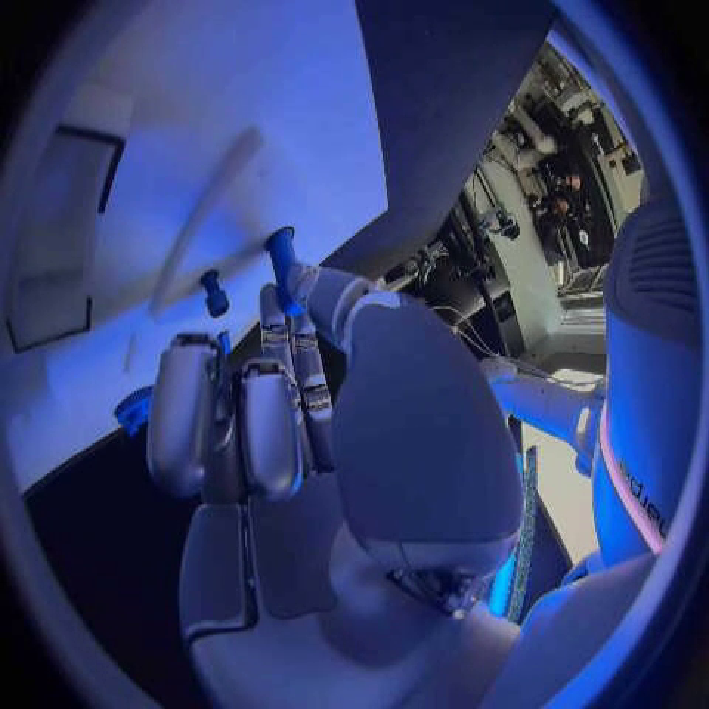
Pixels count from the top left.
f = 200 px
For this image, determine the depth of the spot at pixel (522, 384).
360mm.
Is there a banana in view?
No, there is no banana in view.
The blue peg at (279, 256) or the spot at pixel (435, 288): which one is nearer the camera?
The blue peg at (279, 256).
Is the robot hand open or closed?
Partly closed, fingers curled
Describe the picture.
A grey robotic hand with curled fingers reaches toward blue pegs on a pale board under blue light, with cluttered equipment in the background.
